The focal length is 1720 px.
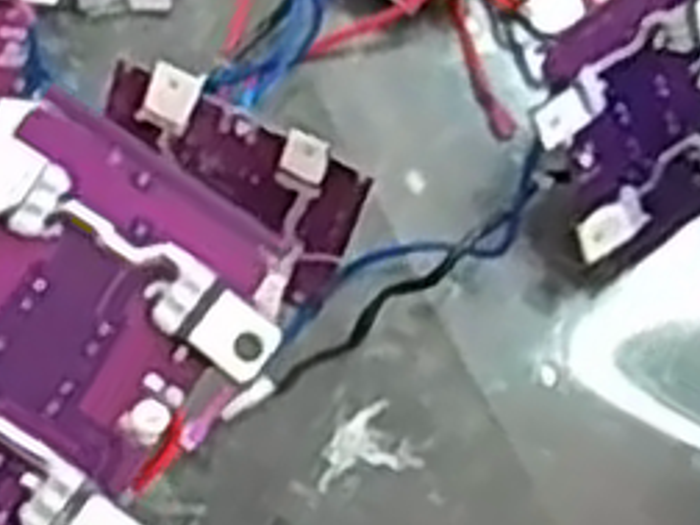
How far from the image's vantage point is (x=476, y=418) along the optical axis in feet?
2.06

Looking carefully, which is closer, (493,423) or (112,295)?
(112,295)

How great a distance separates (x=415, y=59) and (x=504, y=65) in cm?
3.4

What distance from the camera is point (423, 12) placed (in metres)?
0.67

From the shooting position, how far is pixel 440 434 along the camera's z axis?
0.63 metres

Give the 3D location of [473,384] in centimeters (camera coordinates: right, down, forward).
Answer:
(4.5, 4.4, 63.1)

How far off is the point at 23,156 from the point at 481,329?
29.9 cm

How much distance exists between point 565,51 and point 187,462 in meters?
0.20

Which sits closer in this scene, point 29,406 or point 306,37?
point 29,406

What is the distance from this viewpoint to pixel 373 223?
0.64 metres

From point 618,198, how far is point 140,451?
0.28m

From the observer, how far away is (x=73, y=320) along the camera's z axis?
0.37 metres

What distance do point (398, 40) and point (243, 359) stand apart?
0.31 m

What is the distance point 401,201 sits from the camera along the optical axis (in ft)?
2.12

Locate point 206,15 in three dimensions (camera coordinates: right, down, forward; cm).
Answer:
(-5.5, -9.5, 65.8)

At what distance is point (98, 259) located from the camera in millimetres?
376

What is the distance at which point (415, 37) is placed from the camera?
0.67m

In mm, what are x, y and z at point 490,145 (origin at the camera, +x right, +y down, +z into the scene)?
(52, -44, 647)

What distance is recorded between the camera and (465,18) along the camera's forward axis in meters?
0.66

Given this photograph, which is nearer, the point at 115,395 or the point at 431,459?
the point at 115,395

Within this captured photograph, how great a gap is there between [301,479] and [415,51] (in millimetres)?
169
